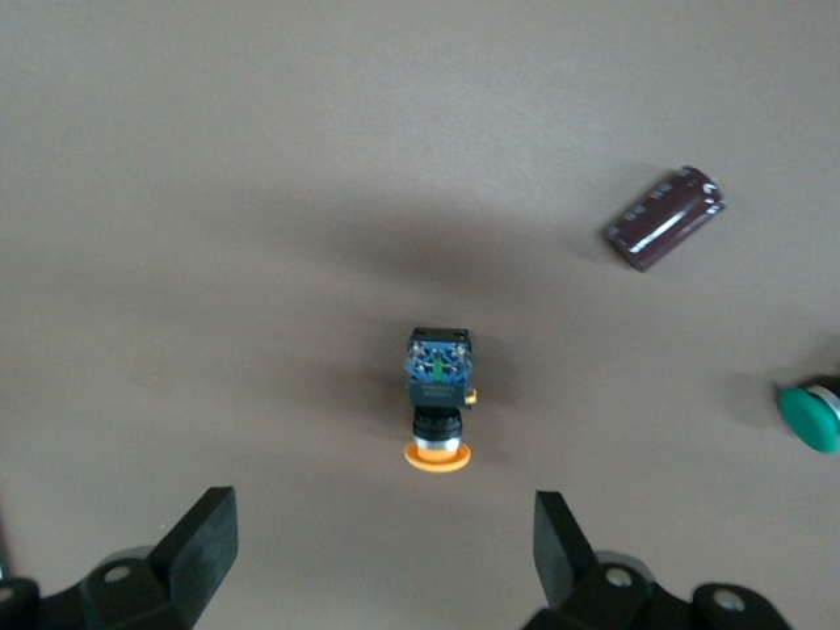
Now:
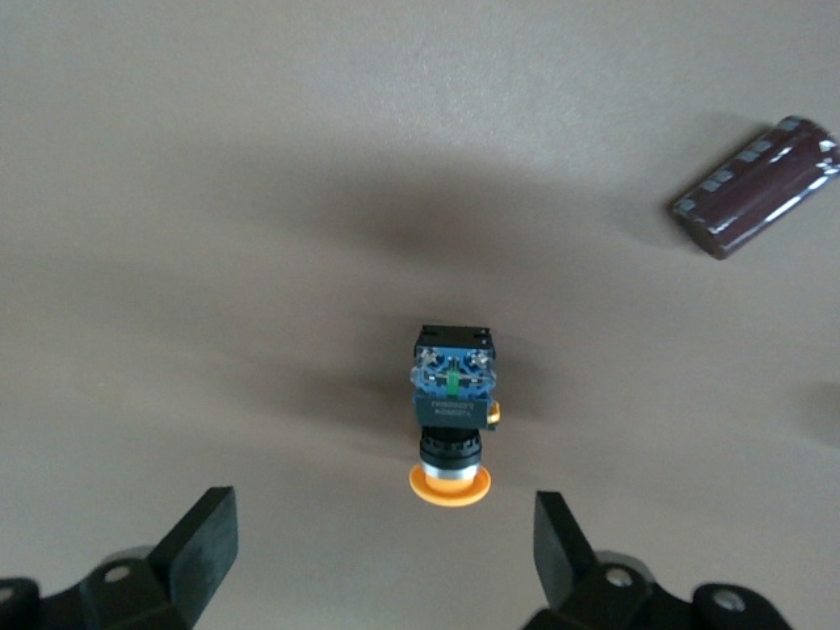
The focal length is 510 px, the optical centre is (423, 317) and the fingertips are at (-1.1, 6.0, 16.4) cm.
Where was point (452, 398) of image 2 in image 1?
[437, 382]
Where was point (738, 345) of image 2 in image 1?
[665, 342]
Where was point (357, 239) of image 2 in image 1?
[360, 260]
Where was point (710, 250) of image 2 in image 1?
[634, 265]
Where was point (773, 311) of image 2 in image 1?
[690, 314]
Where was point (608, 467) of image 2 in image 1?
[568, 445]
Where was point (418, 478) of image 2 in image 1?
[411, 451]
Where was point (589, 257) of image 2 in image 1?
[545, 273]
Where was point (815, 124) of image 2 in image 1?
[701, 171]
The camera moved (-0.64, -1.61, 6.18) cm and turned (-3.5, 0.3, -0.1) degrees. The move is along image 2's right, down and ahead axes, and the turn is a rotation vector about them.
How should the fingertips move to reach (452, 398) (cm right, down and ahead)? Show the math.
Match in image 1: (437, 382)
Lens distortion: small
With the camera's turn undone = (437, 382) rotated by (3.5, -0.3, 0.1) degrees = (434, 351)
Parallax in y = 351 - 398 = -47 px
Pixels from centre = 351 - 317 = 34 px
Depth = (focal length * move down - pixels from centre * move ahead) / parallax = (510 * (-1.61) - 34 * 6.18) / (-47) = (-821.1 - 210.12) / (-47) = -1031.22 / (-47) = 21.9 cm
Right of the camera = (x - centre x) * depth / focal length = (452 - 423) * 21.9 / 510 = 1.2 cm
Down from the camera = (y - centre y) * depth / focal length = (398 - 317) * 21.9 / 510 = 3.5 cm
From the fingertips = (right, down, depth) - fingertips = (1.2, 3.5, 21.9) - (-1.1, 6.0, 16.4) = (2.3, -2.5, 5.5) cm
Between the fingers? no
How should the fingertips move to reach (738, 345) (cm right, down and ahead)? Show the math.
Match in image 1: (665, 342)
Lens distortion: small
With the camera's turn undone = (665, 342) rotated by (3.5, -0.3, 0.1) degrees = (661, 311)
Parallax in x = 661 - 738 = -77 px
Pixels from centre = 661 - 423 = 238 px
Depth = (focal length * move right - pixels from centre * move ahead) / parallax = (510 * (-0.64) - 238 * 6.18) / (-77) = (-326.4 - 1470.84) / (-77) = -1797.24 / (-77) = 23.3 cm
Right of the camera = (x - centre x) * depth / focal length = (738 - 423) * 23.3 / 510 = 14.4 cm
Down from the camera = (y - centre y) * depth / focal length = (345 - 317) * 23.3 / 510 = 1.3 cm
From the fingertips = (right, down, depth) - fingertips = (14.4, 1.3, 23.3) - (-1.1, 6.0, 16.4) = (15.5, -4.7, 6.9) cm
Between the fingers? no
